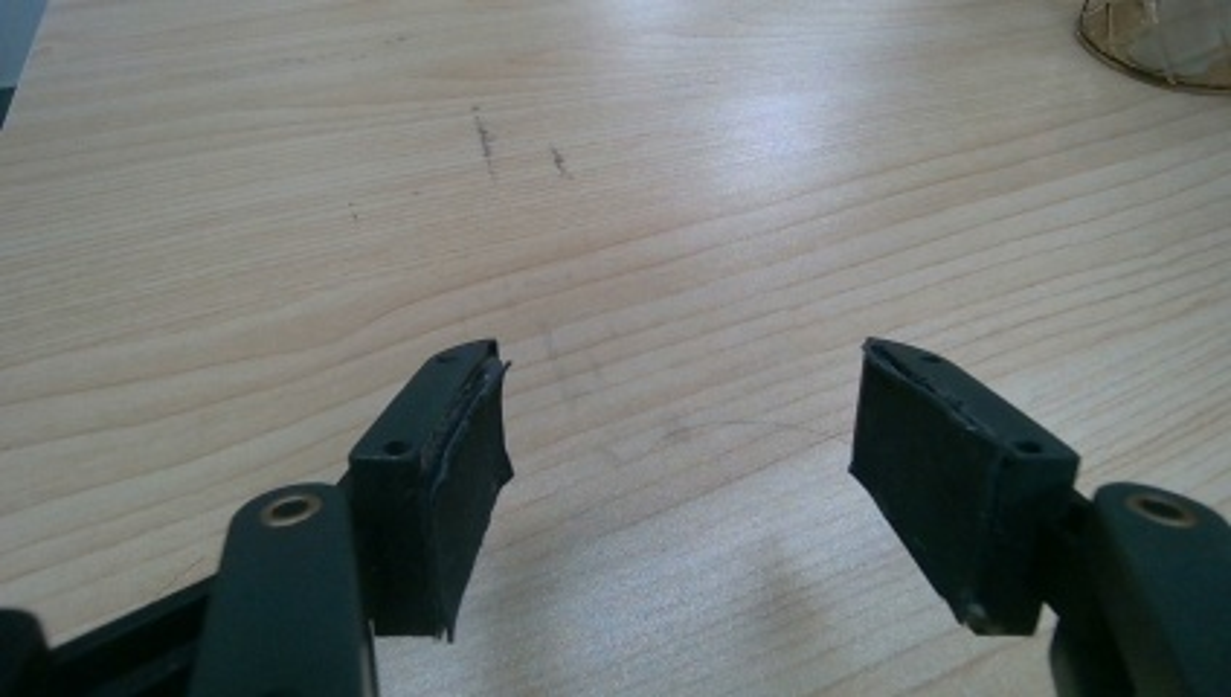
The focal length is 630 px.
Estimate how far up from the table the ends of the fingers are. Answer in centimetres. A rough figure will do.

3 cm

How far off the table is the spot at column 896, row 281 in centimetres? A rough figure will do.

0 cm

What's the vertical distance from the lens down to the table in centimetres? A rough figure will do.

13 cm

